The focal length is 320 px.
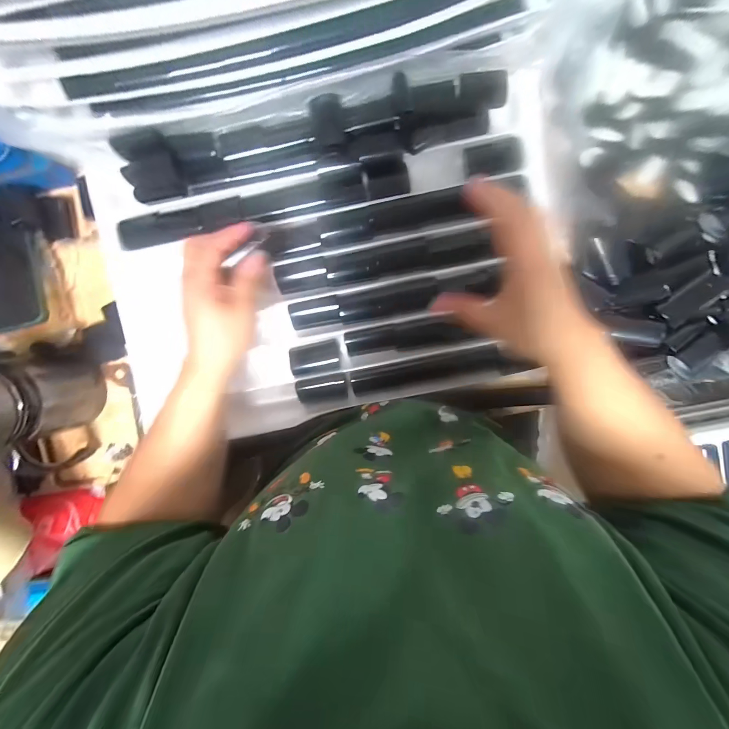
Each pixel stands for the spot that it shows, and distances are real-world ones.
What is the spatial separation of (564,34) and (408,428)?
402 mm

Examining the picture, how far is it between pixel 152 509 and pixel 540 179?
0.513 meters

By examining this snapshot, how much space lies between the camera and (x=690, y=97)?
12.87 inches

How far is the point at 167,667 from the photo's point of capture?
0.481 ft

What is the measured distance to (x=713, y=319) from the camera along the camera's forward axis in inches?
13.81

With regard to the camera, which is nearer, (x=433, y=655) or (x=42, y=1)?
(x=433, y=655)

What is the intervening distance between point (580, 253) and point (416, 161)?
21.4 centimetres

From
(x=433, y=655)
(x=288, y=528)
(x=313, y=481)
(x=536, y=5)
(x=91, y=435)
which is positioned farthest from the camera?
(x=91, y=435)

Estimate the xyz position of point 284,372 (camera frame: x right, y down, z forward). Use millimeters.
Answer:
(-96, 10, 385)

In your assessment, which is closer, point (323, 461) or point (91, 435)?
point (323, 461)

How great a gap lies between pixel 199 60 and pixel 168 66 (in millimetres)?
28

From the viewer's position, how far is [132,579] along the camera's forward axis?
201mm

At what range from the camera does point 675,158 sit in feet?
1.140

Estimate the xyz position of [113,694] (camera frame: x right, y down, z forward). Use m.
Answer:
(-0.110, 0.144, 0.141)

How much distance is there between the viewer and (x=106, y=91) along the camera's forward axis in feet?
0.925

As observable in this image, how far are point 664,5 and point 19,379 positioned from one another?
0.736 m

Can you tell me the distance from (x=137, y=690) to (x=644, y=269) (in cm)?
52.6

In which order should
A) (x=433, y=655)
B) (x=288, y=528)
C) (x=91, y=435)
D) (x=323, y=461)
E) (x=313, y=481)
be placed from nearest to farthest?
(x=433, y=655) < (x=288, y=528) < (x=313, y=481) < (x=323, y=461) < (x=91, y=435)

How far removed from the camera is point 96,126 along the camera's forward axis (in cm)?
30.7

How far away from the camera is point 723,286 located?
0.343 m

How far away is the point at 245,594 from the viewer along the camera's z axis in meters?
0.173

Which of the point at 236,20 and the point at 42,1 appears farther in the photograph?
the point at 236,20

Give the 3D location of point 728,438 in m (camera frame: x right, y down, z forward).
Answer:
(0.579, 0.118, 0.514)
